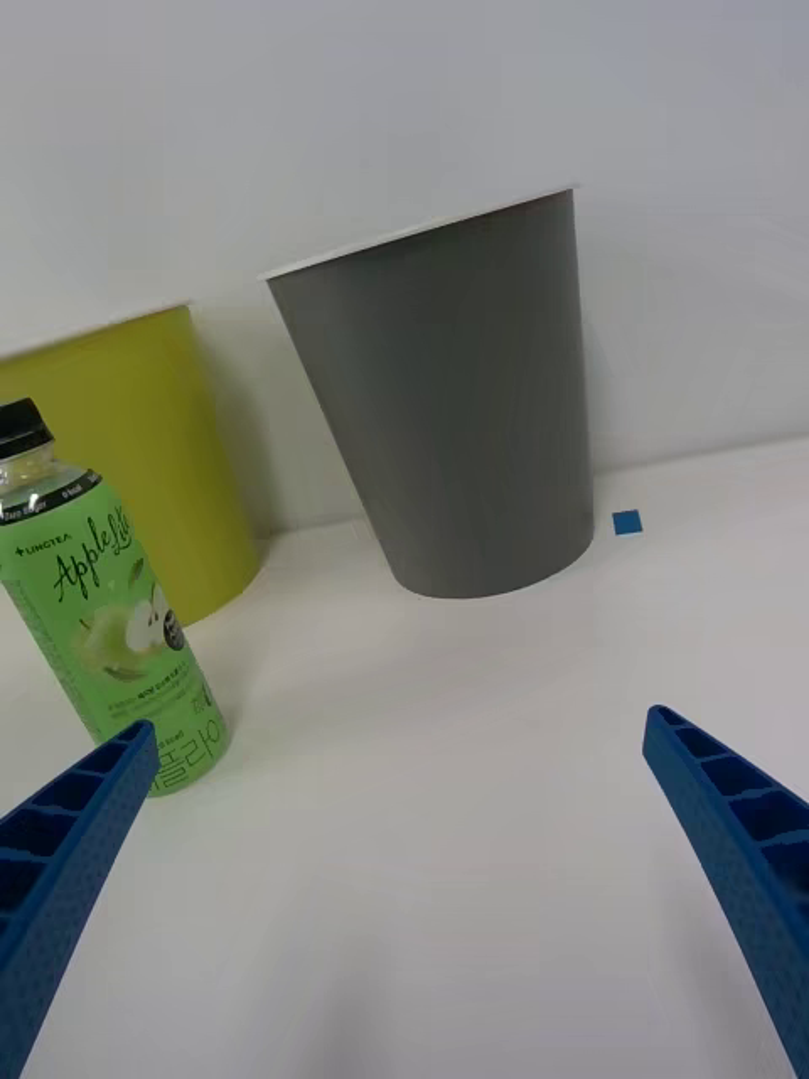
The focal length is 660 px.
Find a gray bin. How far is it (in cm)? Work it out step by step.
Pixel: (455, 391)
Opposite edges: (419, 233), (521, 585)
Size in the image = √((521 − 419)² + (585 − 233)²) = 366 px
Actual size ≈ 22.5 cm
Distance from the camera = focal length × actual size ÷ size in the image = 660 × 22.5 ÷ 366 = 40.6 cm
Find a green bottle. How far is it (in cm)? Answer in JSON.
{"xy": [66, 552], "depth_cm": 28.9}
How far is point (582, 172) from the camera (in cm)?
48.0
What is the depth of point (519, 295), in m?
0.36
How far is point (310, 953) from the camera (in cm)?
24.5
